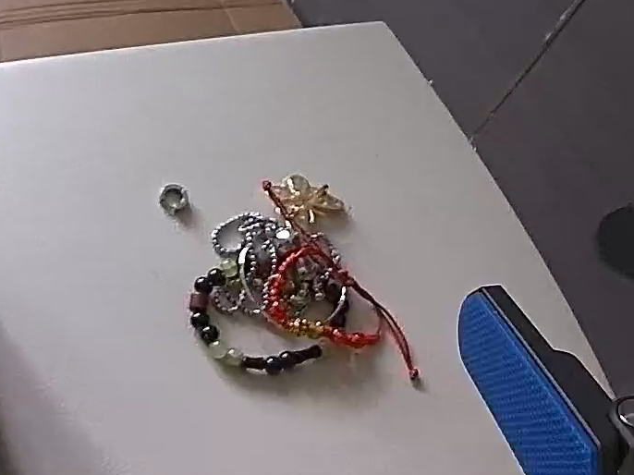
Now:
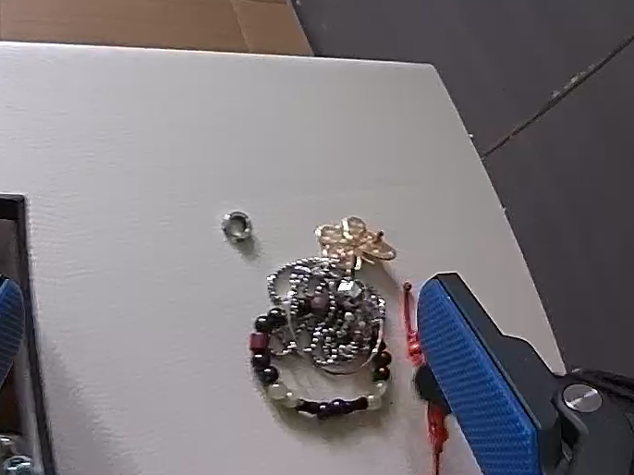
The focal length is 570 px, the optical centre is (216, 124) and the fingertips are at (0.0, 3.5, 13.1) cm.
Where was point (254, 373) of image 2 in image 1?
[194, 332]
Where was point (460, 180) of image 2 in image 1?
[421, 129]
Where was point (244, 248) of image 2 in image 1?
[181, 217]
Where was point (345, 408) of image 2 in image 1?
[294, 359]
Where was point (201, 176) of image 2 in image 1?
[134, 158]
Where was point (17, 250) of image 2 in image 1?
out of view
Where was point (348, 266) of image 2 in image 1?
[300, 220]
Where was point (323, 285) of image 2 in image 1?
[268, 240]
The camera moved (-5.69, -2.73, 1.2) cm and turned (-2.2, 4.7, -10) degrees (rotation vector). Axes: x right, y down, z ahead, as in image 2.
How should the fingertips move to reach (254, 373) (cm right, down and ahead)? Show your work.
In image 1: (194, 332)
Lens distortion: large, but it mostly cancels out here
Without the rotation = (194, 332) rotated by (2.2, -4.7, 10) degrees = (114, 298)
Shift in x = 114 - 254 = -140 px
Pixels from centre = 114 - 216 = -102 px
Depth = (focal length · move right - pixels from centre · move ahead) / shift = (570 · (-5.69) - (-102) · 1.2) / (-140) = (-3243.3 - (-122.4)) / (-140) = -3120.9 / (-140) = 22.3 cm
Right of the camera ≈ 1.6 cm
Down from the camera ≈ 10.5 cm
Offset = (right, down, depth) - fingertips = (1.6, 10.5, 22.3) - (0.0, 3.5, 13.1) = (1.6, 7.0, 9.2) cm
Between the fingers? no
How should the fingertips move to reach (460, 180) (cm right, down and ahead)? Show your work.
In image 1: (421, 129)
Lens distortion: too large to triangulate
Depth by eye ≈ 33.0 cm
Right of the camera ≈ 15.2 cm
Down from the camera ≈ 3.5 cm
Offset = (right, down, depth) - fingertips = (15.2, 3.5, 33.0) - (0.0, 3.5, 13.1) = (15.2, 0.0, 19.9) cm
Between the fingers? no
